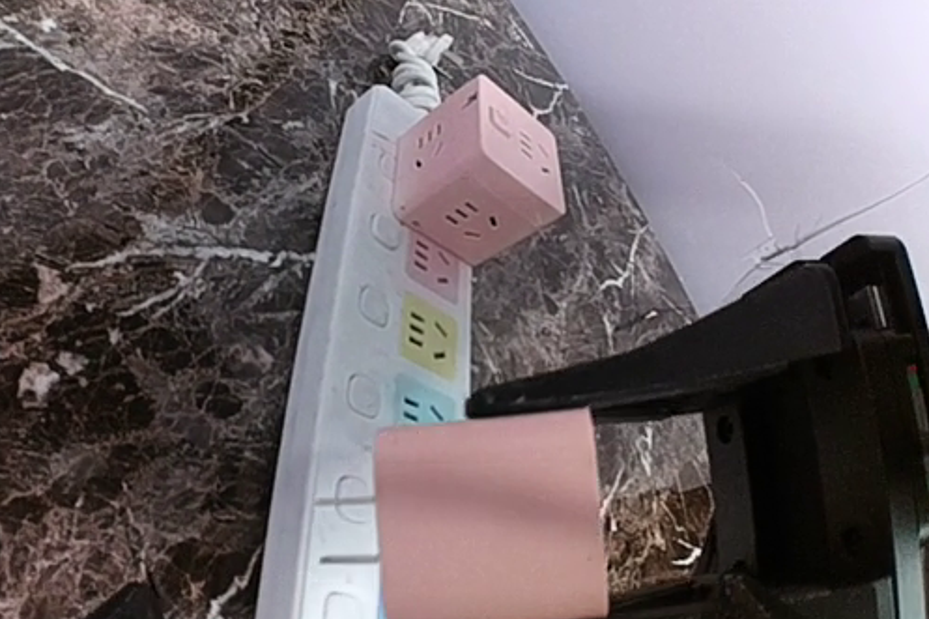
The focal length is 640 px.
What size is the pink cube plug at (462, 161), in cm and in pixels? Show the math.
Actual size ≈ 7.6 cm
Opposite edges: (426, 118), (526, 236)
Size in pixels = √((526 − 426)² + (236 − 118)²) = 155 px
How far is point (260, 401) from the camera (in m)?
0.243
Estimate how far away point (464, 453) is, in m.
0.116
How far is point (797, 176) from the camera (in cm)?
63.1
